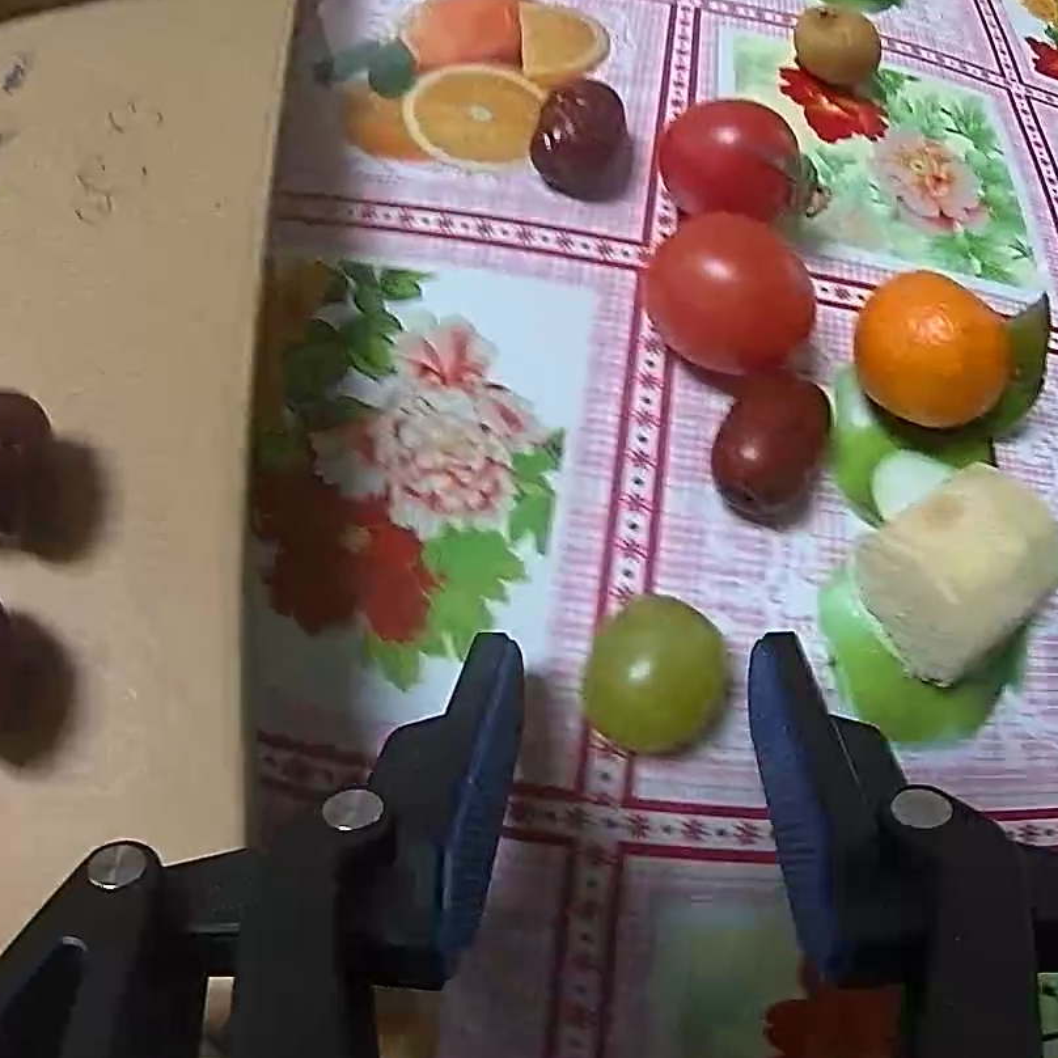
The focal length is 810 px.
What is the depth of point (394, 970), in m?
0.064
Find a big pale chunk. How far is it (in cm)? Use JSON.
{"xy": [960, 572], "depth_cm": 12.6}
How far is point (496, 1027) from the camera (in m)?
0.102
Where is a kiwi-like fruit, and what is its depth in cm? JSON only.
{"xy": [838, 45], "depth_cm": 21.0}
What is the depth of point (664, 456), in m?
0.158
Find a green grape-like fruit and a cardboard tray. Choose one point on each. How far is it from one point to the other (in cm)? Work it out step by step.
Green grape-like fruit: pixel (655, 673), depth ≈ 12.0 cm
Cardboard tray: pixel (17, 219), depth ≈ 15.4 cm
Difference in the image plane ≈ 18.3 cm
Depth difference = 15.4 - 12.0 = 3.4 cm
Distance = √(difference in the image plane² + depth difference²) = √(18.3² + 3.4²) = 18.6 cm
